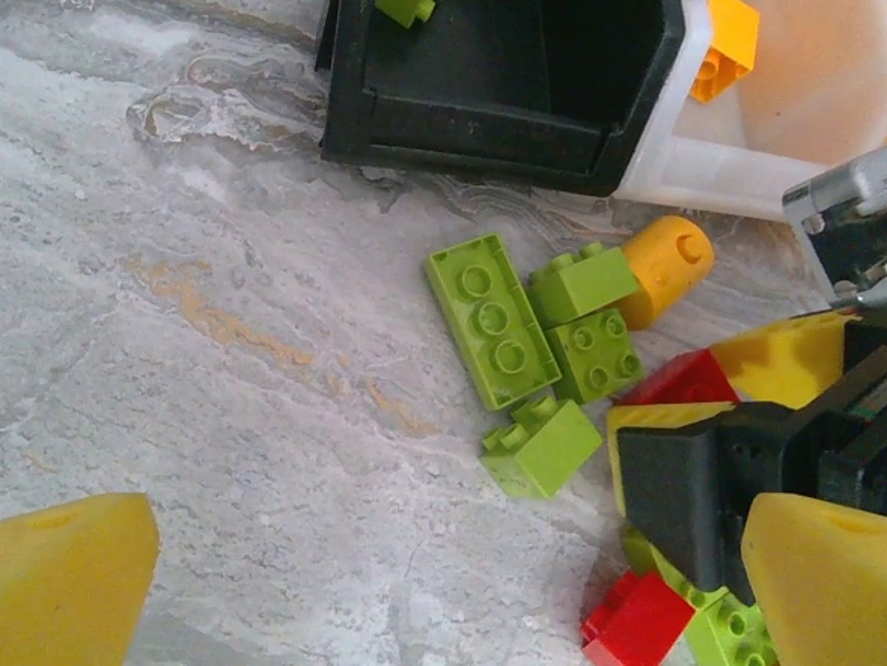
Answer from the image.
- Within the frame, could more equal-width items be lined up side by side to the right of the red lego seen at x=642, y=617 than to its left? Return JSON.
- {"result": "no"}
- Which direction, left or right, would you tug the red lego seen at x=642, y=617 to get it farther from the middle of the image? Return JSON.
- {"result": "right"}
